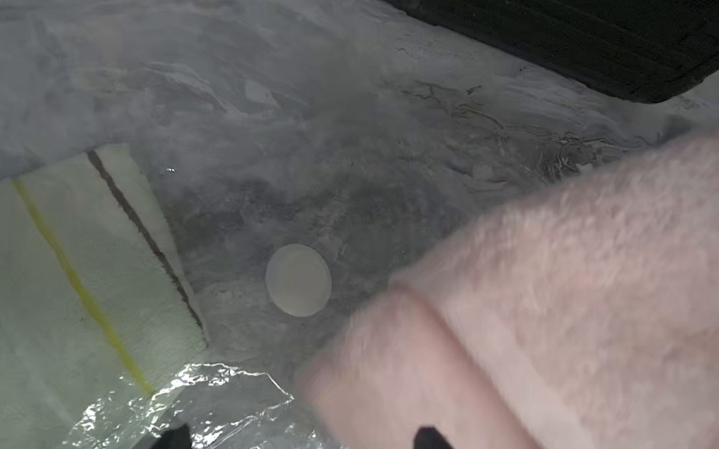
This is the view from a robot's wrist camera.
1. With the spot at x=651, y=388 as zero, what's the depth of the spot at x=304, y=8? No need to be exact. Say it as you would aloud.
Twenty-three centimetres.
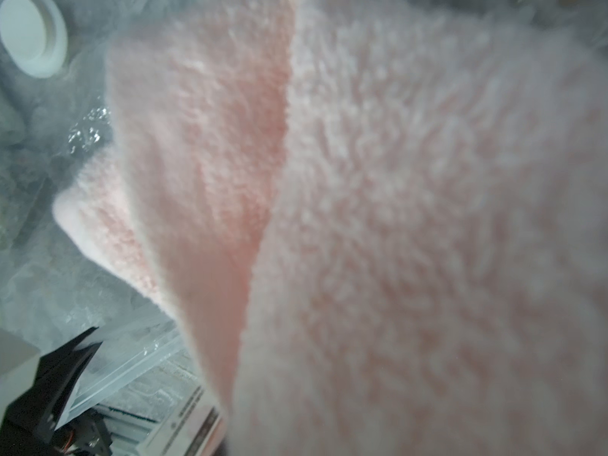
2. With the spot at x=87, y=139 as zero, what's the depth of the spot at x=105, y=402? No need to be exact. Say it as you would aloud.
Twelve centimetres.
